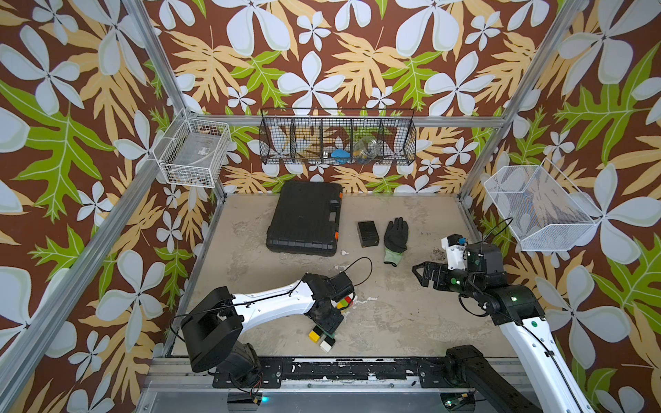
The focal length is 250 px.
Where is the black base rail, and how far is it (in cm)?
(246, 373), 64.3 cm
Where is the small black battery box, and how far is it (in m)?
(369, 237), 1.013 m
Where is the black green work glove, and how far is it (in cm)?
(396, 237), 105.9 cm
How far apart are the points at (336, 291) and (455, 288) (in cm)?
28.8
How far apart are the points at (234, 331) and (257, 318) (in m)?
0.055
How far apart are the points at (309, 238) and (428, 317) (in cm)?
50.8
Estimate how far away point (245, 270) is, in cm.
97.3
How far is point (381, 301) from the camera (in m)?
0.907
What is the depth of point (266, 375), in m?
0.751
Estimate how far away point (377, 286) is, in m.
0.934
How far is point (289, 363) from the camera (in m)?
0.780
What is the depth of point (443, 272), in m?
0.632
